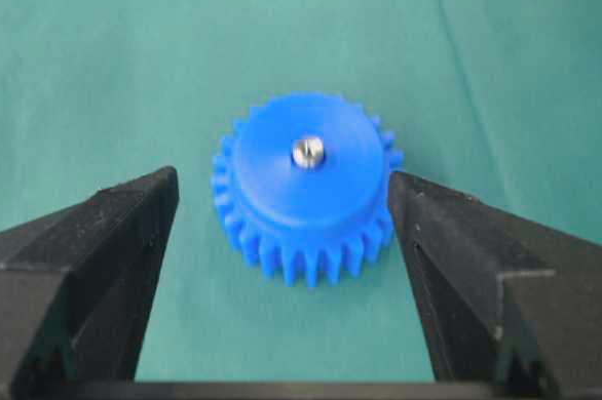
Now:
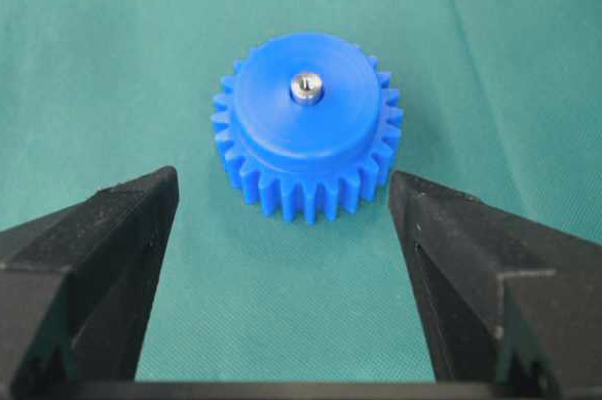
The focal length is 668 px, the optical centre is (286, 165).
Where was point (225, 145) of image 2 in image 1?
[224, 208]
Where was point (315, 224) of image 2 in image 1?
[317, 289]
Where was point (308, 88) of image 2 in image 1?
[310, 153]
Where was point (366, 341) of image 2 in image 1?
out of view
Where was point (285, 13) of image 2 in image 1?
[285, 67]
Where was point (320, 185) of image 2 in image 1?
[322, 251]
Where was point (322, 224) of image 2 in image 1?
[324, 288]
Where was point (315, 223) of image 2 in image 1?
[317, 288]
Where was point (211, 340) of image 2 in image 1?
out of view
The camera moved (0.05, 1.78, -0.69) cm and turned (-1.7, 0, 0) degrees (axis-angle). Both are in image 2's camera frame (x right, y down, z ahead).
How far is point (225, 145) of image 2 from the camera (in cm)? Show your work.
In image 1: (224, 208)
Lens distortion: small
Corrected for the turn = (224, 208) rotated by (1.7, 0, 0) degrees = (224, 188)
Disparity in y = 188 - 145 = 43 px
Pixels from centre = 188 - 165 = 23 px
Depth = (focal length × move down - pixels from centre × move ahead) / disparity = (668 × 1.78 - 23 × (-0.69)) / 43 = (1189.04 - (-15.87)) / 43 = 1204.91 / 43 = 28.0 cm
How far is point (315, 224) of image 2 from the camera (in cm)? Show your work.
In image 1: (317, 289)
Lens distortion: small
Corrected for the turn = (317, 289) rotated by (1.7, 0, 0) degrees = (317, 269)
Disparity in y = 269 - 224 = 45 px
Pixels from centre = 269 - 165 = 104 px
Depth = (focal length × move down - pixels from centre × move ahead) / disparity = (668 × 1.78 - 104 × (-0.69)) / 45 = (1189.04 - (-71.76)) / 45 = 1260.8 / 45 = 28.0 cm
